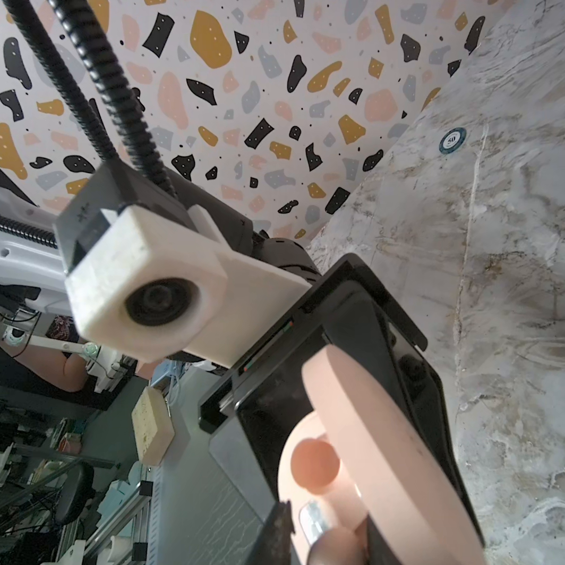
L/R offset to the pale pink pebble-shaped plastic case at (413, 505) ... Right 0.017 meters.
